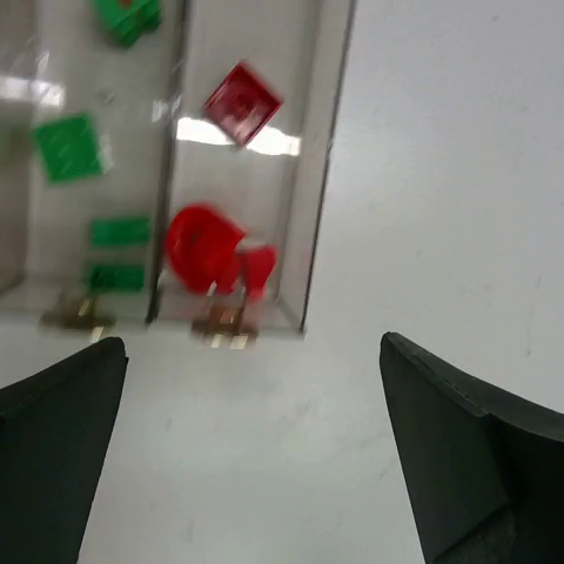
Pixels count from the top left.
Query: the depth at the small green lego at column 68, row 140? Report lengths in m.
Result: Roughly 0.242 m
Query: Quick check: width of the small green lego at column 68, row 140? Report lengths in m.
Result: Roughly 0.029 m
